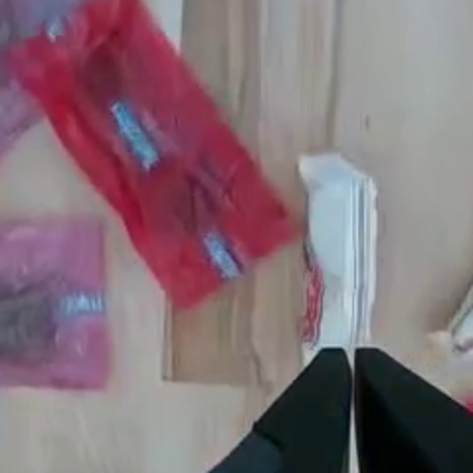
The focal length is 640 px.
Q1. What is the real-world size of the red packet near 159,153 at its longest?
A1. 0.113m

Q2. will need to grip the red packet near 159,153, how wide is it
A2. 0.053m

